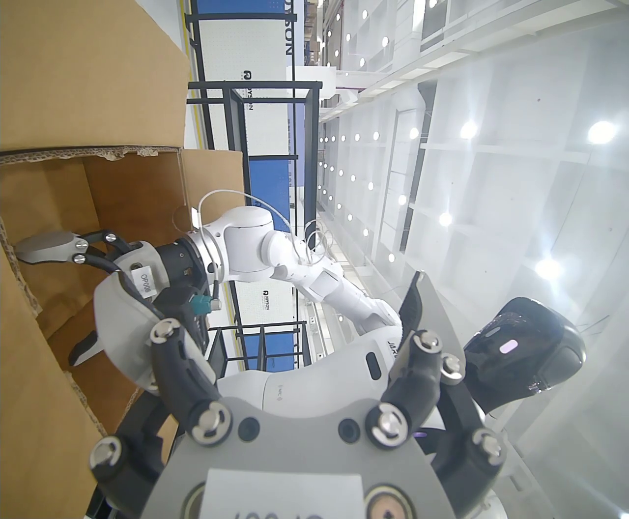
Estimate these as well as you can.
> What depth would a depth sensor at the camera report for the spot at (259, 305)? Round it. Answer in a sentence.
That's 3.8 metres.
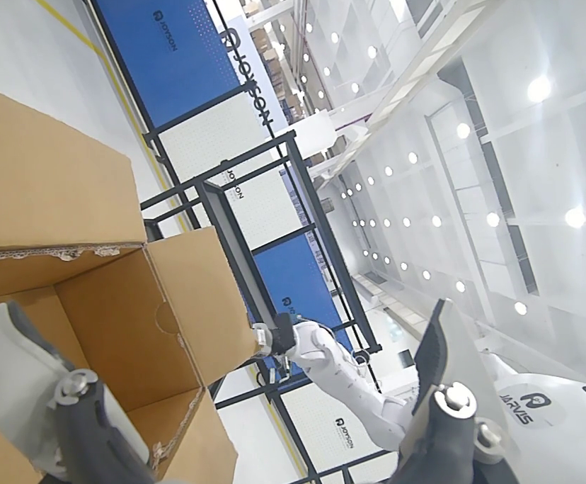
> What depth would a depth sensor at the camera report for the spot at (538, 480)? Round it. Answer in a sentence.
That's 0.3 metres.
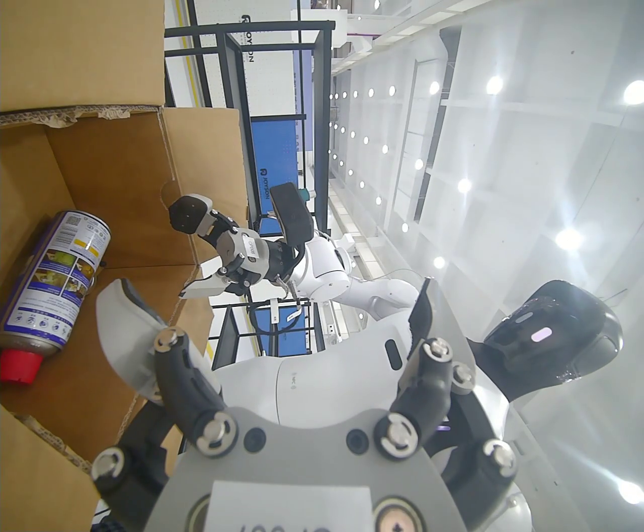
> What depth would a depth sensor at the camera report for the spot at (399, 80)? Round it. Answer in a sentence.
That's 4.9 metres.
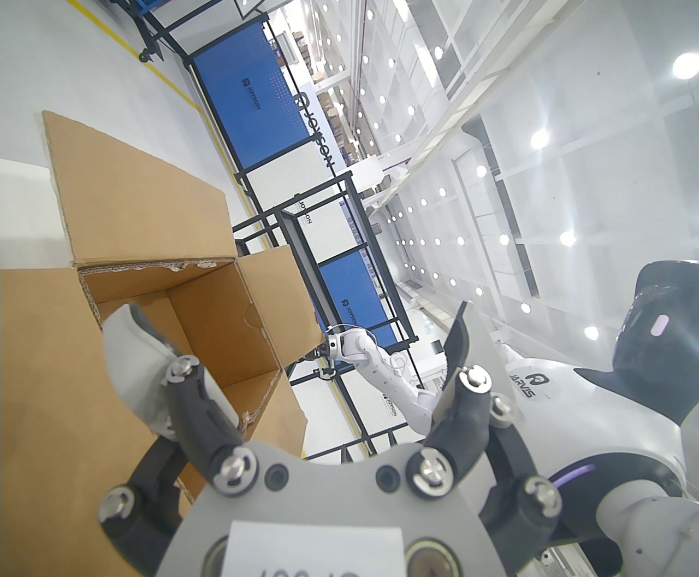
> What depth would a depth sensor at the camera report for the spot at (192, 107)? Round it. Answer in a sentence.
That's 2.6 metres.
